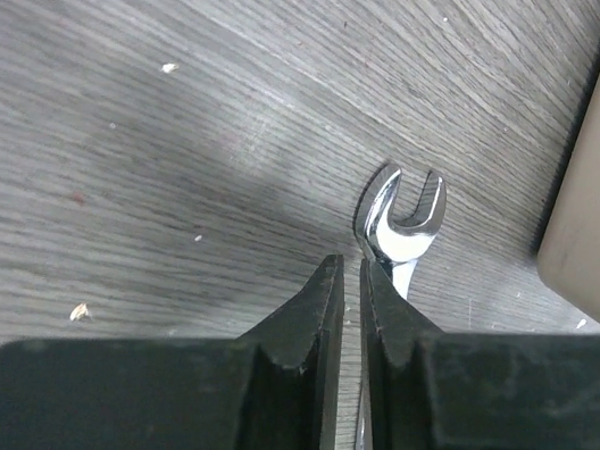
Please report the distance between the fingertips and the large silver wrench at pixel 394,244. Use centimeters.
2.3 cm
